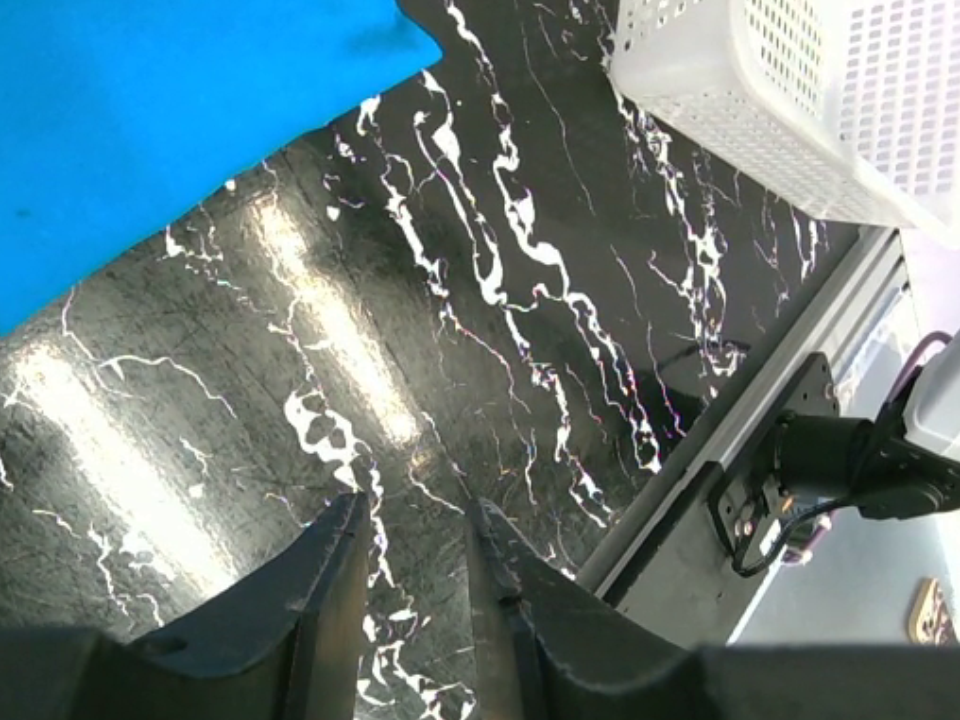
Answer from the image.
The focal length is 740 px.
Operator: How far do the fingertips need to slide left or right to match up with the blue shirt at 65,95?
Robot: It's 113 millimetres left.
Operator: how far do I still have to push forward to be even with the blue shirt at 65,95
Robot: Estimated 145 millimetres.
